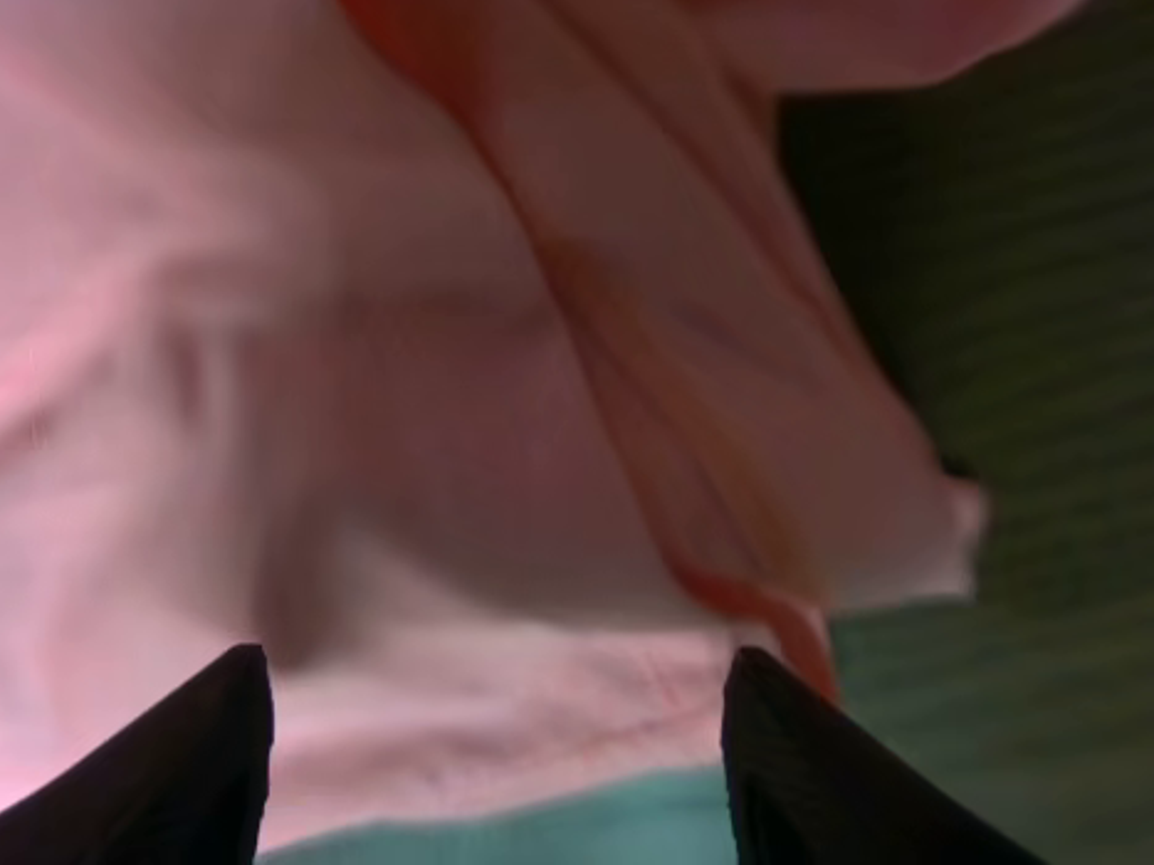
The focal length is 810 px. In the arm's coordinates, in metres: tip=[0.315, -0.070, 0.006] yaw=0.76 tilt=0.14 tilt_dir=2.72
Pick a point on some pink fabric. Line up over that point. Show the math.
Pink fabric: pixel (287, 329)
Where the gripper would land: (501, 648)
Offset right in the picture ≈ -0.025 m
Offset up in the picture ≈ 0.043 m
Picture right, in the arm's axes = (cos(yaw), sin(yaw)) = (cos(0.76), sin(0.76)) = (0.725, 0.689)
Picture up, in the arm's axes = (-sin(yaw), cos(yaw)) = (-0.689, 0.725)
Move = offset right × picture right + offset up × picture up = -0.025 × (0.725, 0.689) + 0.043 × (-0.689, 0.725) = (-0.048, 0.014) m
Target = tip + move = (0.315, -0.070) + (-0.048, 0.014) = (0.267, -0.056) m
Length of the move = √((-0.048)² + 0.014²) = 0.050 m
Lined up before moving (within 0.02 m)? 0.050 ≥ 0.02, so no
